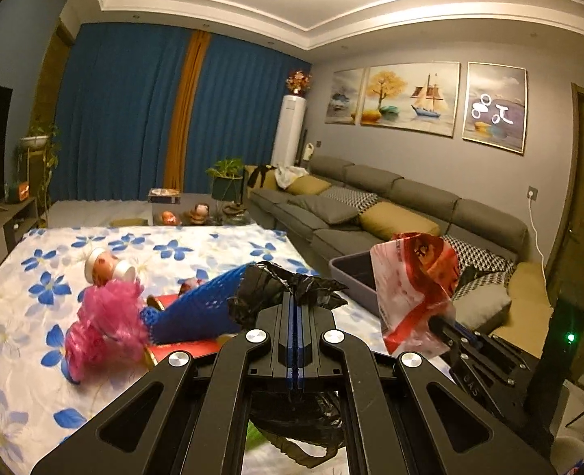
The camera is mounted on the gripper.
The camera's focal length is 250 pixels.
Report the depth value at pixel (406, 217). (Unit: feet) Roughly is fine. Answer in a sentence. The distance between the camera and pixel (406, 217) comes out to 6 feet.
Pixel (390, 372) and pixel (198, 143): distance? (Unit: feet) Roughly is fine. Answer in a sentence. The distance of pixel (390, 372) from pixel (198, 143) is about 11 feet.
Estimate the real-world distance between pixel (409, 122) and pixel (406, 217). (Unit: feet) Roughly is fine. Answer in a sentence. The distance of pixel (409, 122) from pixel (406, 217) is about 3 feet.
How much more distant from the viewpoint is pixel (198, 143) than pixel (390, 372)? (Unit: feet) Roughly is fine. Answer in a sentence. The difference in camera distance, pixel (198, 143) minus pixel (390, 372), is 9 feet.
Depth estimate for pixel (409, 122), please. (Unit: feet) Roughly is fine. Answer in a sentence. From where the picture was taken, pixel (409, 122) is about 7 feet away.
